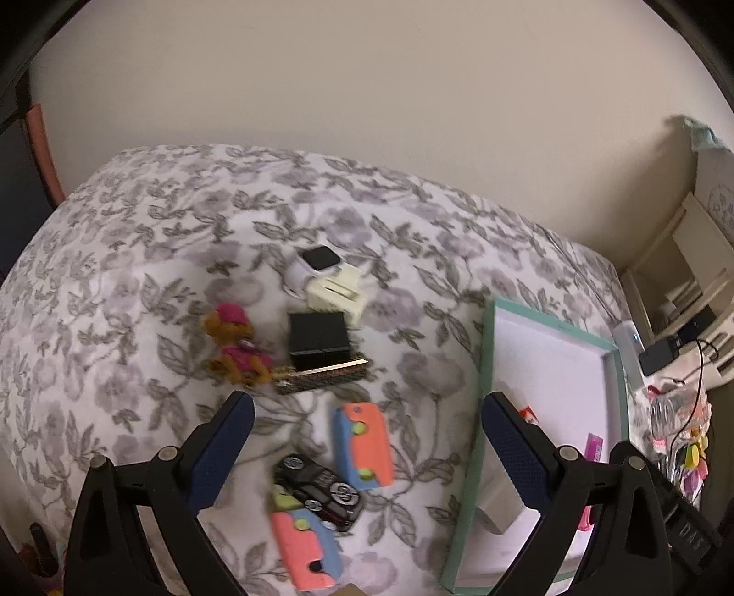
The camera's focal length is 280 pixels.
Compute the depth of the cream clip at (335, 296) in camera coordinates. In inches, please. 10.0
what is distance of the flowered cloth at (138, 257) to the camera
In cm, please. 27.8
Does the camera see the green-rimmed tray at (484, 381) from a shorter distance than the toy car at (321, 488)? No.
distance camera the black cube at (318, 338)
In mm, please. 231
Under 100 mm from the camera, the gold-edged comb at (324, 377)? No.
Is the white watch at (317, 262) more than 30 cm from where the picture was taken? No.
